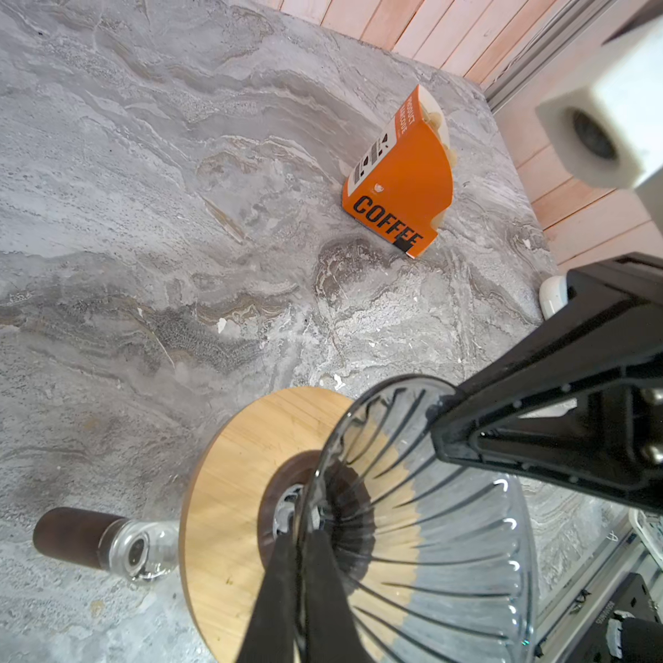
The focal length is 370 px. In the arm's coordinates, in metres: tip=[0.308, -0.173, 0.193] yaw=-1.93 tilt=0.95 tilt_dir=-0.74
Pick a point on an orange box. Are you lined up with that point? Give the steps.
Orange box: pixel (402, 178)
Where the gripper would land if it went straight down: (221, 538)
Gap right in the picture ~ 0.178 m
Gap up in the picture ~ 0.291 m
Picture right, in the arm's axes = (cos(yaw), sin(yaw)) = (cos(-1.93), sin(-1.93)) = (-0.352, -0.936)
Picture up, in the arm's axes = (-sin(yaw), cos(yaw)) = (0.936, -0.352)
Move = gap right * picture right + gap up * picture up = 0.178 * (-0.352, -0.936) + 0.291 * (0.936, -0.352) = (0.210, -0.269) m
Goal = tip + move = (0.308, -0.173) + (0.210, -0.269) = (0.518, -0.442) m
Length of the move = sqrt(0.210**2 + (-0.269)**2) = 0.341 m
Lined up (within 0.02 m)? 0.341 >= 0.02, so no
